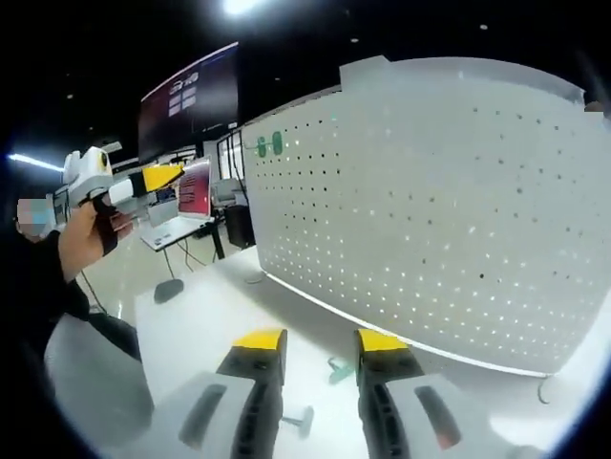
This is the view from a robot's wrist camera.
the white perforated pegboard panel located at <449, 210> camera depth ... 18.5 cm
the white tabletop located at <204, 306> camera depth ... 39.4 cm
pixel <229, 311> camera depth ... 38.3 cm
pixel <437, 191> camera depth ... 18.8 cm
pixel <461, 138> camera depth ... 14.9 cm
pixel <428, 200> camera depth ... 19.9 cm
